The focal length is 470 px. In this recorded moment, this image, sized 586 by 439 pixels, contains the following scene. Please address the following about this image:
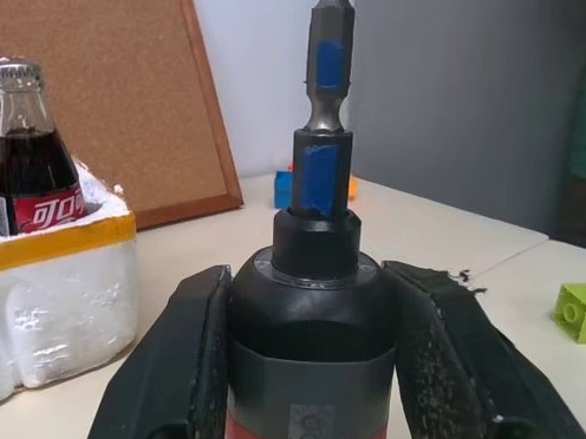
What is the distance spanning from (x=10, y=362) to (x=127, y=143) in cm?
31.6

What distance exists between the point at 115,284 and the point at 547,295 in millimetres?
340

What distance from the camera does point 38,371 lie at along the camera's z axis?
25.9 cm

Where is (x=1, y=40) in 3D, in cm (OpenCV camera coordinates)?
(-28.9, -17.8, 45.2)

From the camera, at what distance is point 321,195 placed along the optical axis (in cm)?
8.5

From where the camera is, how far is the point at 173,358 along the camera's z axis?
0.219 ft

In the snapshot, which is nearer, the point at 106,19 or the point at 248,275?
the point at 248,275

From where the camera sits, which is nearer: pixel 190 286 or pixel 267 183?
pixel 190 286

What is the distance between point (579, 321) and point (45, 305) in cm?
34.7

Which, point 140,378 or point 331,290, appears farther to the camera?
point 331,290

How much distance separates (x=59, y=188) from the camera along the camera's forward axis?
0.260m

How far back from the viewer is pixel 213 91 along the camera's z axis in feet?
1.913

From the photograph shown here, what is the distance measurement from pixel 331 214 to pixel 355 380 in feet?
0.100

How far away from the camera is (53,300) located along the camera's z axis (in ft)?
0.824

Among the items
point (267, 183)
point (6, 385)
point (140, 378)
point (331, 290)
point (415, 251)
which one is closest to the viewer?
point (140, 378)

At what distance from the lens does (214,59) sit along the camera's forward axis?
65.3 cm

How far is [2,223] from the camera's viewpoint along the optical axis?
25.4cm

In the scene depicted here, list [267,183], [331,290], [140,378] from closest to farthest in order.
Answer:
[140,378]
[331,290]
[267,183]

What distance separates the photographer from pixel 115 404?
6.2cm

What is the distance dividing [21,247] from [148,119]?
33.0cm

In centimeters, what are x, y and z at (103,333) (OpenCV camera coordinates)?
(-11.6, 7.0, 27.8)

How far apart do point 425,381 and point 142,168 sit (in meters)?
0.495

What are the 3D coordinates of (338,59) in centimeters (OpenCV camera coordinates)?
(0.8, -2.7, 8.1)
